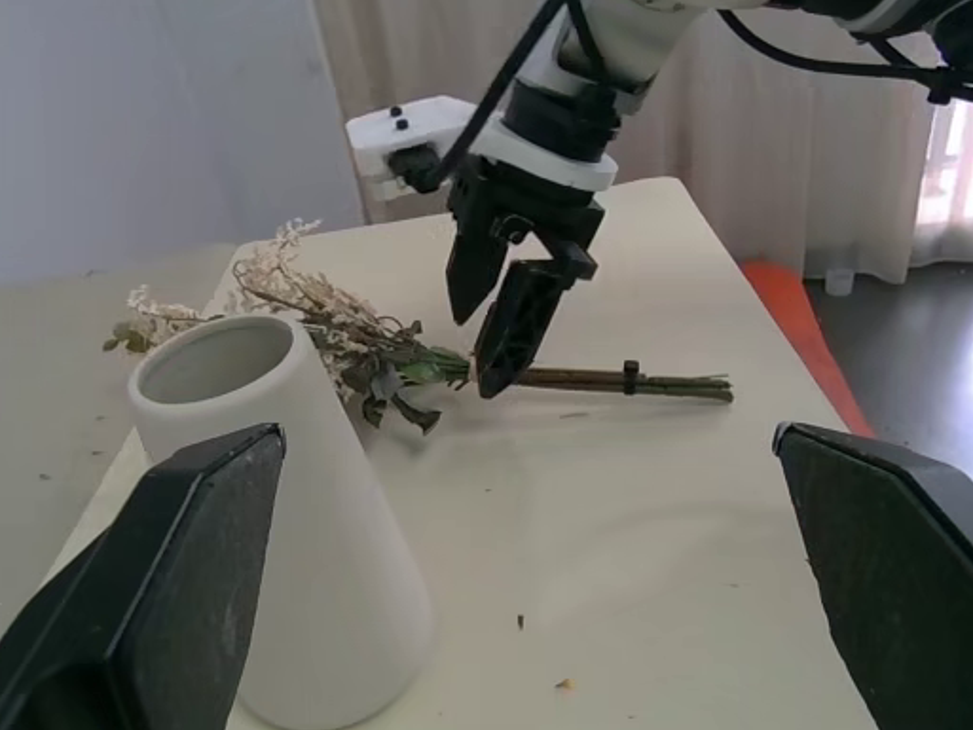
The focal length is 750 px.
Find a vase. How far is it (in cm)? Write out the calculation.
Location: (340, 638)
Edges: (210, 323), (361, 718)
Apparent span = √((361 - 210)² + (718 - 323)²) = 423 px
True span ≈ 15.0 cm
Distance = focal length · true span / apparent span = 750 · 15.0 / 423 = 26.6 cm
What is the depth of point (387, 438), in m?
0.412
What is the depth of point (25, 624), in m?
0.062
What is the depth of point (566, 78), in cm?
32.4
